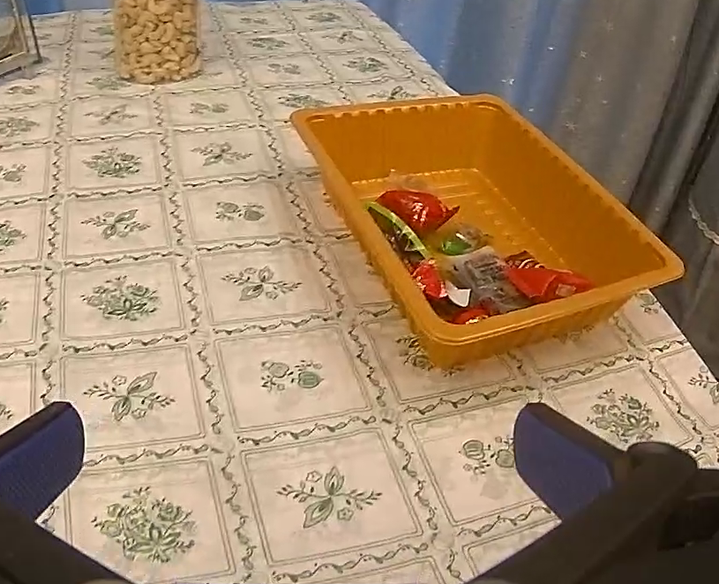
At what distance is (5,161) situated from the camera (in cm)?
52.5

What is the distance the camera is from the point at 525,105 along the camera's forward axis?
134.1 centimetres

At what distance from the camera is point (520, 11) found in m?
1.05

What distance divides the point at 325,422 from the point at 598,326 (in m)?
0.22

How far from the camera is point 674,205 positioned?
1.48m

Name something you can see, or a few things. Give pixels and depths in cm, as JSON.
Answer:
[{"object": "orange tray", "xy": [573, 185], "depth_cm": 51.1}]

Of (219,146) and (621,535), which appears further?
(219,146)

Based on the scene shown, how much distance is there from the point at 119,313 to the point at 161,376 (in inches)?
2.49

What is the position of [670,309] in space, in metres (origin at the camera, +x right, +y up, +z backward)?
(0.749, -0.050, -1.460)

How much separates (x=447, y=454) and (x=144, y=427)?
0.576 feet

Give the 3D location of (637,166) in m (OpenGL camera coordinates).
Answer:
(0.660, 0.285, -1.439)

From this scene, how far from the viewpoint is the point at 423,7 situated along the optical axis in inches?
43.56

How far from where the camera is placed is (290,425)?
37.7 cm

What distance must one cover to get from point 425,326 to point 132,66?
482 mm

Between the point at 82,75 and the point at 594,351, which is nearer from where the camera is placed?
the point at 594,351

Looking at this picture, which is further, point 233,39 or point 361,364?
point 233,39

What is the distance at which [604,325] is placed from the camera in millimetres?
473

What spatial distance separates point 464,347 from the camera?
15.49 inches
